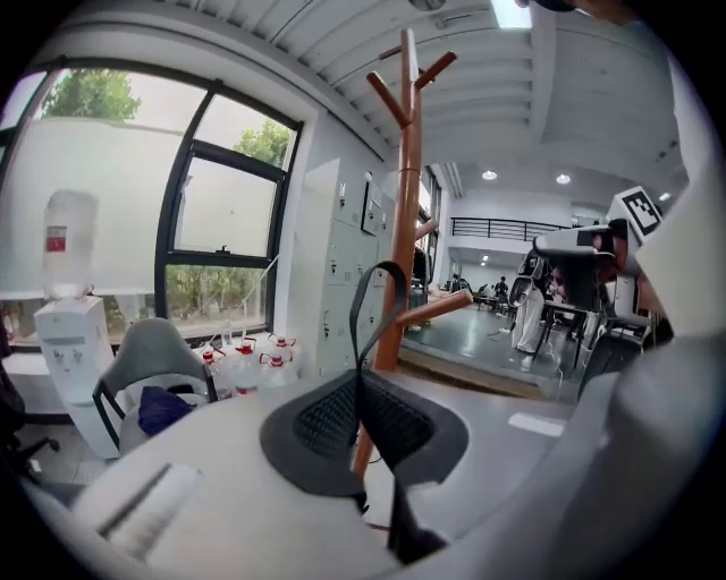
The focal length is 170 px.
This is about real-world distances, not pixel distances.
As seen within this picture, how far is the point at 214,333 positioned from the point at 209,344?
134 mm

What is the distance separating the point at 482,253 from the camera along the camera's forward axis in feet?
22.107

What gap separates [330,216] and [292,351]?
3.114 ft

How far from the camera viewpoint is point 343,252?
1.200m

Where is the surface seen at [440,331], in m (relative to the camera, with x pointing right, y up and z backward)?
(1.394, -0.763, -2.717)

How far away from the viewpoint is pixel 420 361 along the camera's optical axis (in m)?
1.769

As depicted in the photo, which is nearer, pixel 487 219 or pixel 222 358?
pixel 222 358

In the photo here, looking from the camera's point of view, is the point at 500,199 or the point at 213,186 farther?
the point at 500,199

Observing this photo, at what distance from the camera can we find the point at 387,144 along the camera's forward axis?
2049 mm

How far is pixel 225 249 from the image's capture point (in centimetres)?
115.4

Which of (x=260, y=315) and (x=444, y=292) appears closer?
(x=260, y=315)

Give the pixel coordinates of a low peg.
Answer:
[437,309]

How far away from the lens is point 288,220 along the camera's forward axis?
4.554ft

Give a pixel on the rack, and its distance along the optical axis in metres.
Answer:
(405, 205), 0.198 metres

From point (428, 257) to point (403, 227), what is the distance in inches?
152.89

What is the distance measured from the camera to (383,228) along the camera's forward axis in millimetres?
1589

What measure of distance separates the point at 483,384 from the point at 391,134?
3.133 m

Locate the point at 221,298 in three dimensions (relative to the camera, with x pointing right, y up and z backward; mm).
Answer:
(-1178, -99, -1235)

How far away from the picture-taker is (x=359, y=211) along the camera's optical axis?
125.6 centimetres
